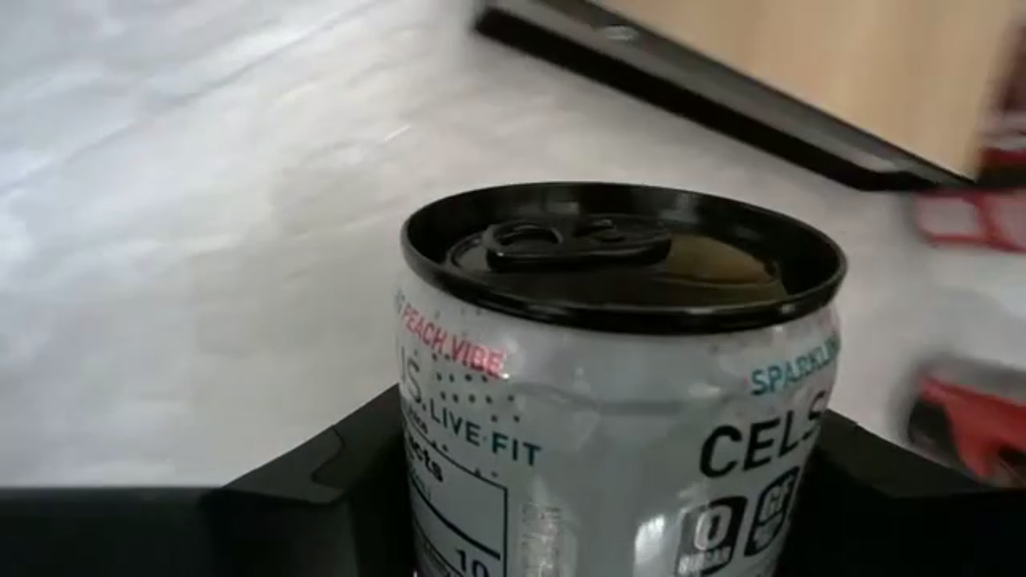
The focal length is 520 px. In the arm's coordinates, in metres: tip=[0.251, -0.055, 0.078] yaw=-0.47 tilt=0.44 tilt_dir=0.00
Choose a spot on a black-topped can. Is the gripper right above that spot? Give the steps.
Black-topped can: at (618, 343)
Spot straight below the gripper: (455, 313)
Gap right in the picture ≈ -0.022 m, ignoring height (the point only appears right of the landing spot because of the viewpoint)
Gap up in the picture ≈ 0.023 m, ignoring height (the point only appears below the landing spot because of the viewpoint)
Picture right, in the arm's axes = (cos(yaw), sin(yaw)) = (cos(-0.47), sin(-0.47)) = (0.892, -0.453)
Picture up, in the arm's axes = (-sin(yaw), cos(yaw)) = (0.453, 0.892)
Move = gap right · picture right + gap up · picture up = -0.022 · (0.892, -0.453) + 0.023 · (0.453, 0.892) = (-0.009, 0.030) m
New position = tip + move = (0.251, -0.055) + (-0.009, 0.030) = (0.242, -0.025) m
Distance to move = √((-0.009)² + 0.030²) = 0.031 m
Lined up (within 0.02 m)? 0.031 ≥ 0.02, so no
